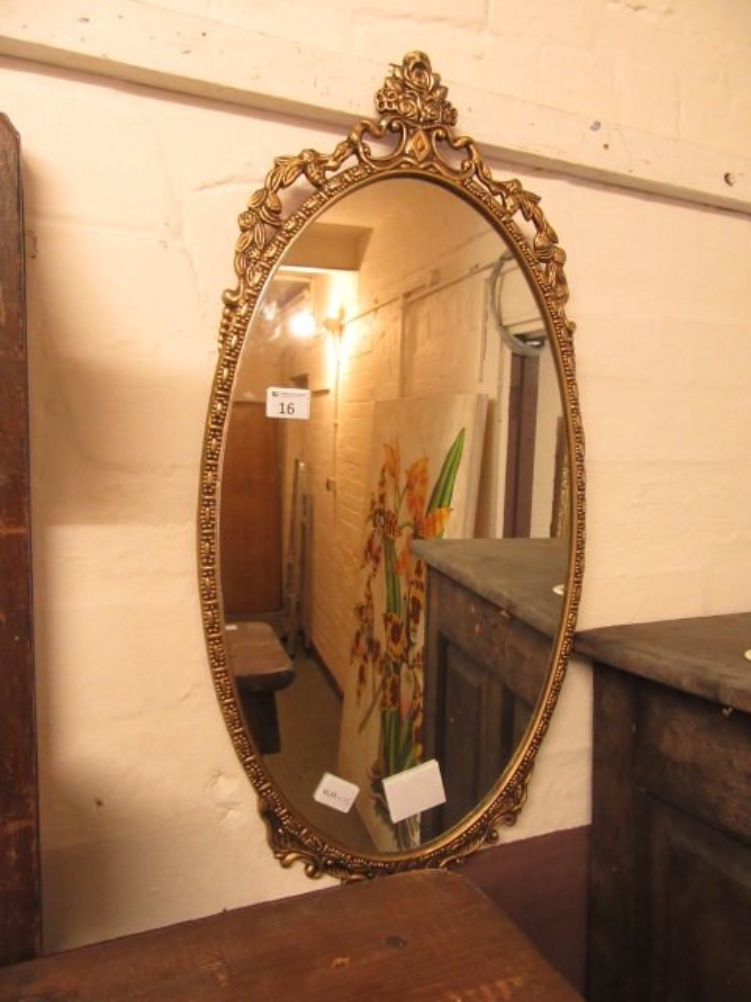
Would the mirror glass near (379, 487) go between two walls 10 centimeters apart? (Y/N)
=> N
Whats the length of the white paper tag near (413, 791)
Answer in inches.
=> around 2.2 inches
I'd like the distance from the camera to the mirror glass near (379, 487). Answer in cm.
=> around 74.5 centimeters
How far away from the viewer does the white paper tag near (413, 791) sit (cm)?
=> around 76.3 centimeters
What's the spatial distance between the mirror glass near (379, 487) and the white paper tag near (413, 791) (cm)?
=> around 27.6 centimeters
